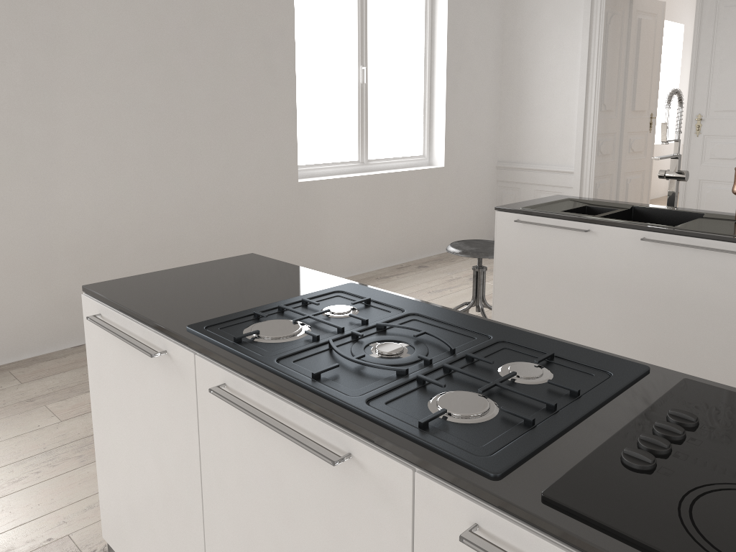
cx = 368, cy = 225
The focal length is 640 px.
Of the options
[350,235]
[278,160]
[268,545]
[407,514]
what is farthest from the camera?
[350,235]

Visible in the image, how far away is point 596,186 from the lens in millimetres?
6021

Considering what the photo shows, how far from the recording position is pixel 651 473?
0.86 metres

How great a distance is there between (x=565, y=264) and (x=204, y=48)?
2629 mm

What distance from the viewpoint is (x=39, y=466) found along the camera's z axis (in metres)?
2.48

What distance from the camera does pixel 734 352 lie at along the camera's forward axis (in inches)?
97.7

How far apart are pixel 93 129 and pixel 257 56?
1.25 m

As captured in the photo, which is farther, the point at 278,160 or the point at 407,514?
the point at 278,160

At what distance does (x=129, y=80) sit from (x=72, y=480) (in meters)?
2.31

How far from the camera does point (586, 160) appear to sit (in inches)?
232

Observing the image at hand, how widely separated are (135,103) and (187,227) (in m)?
0.85

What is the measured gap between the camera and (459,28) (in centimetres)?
587

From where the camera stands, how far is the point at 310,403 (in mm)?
1088

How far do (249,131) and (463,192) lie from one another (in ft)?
8.41

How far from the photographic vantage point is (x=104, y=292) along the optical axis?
5.64 feet

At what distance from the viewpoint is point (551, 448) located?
36.8 inches

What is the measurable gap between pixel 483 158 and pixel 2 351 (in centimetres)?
452

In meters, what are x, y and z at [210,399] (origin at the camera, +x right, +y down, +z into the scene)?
(-0.33, 0.36, 1.32)

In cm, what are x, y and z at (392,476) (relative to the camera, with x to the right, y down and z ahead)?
(4, 38, 95)

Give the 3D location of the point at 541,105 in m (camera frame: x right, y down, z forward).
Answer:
(1.68, -1.16, 6.16)

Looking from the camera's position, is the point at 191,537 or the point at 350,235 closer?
the point at 191,537

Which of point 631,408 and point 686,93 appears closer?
point 631,408

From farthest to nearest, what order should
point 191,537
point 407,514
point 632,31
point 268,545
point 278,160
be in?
point 632,31 > point 278,160 > point 191,537 > point 268,545 > point 407,514
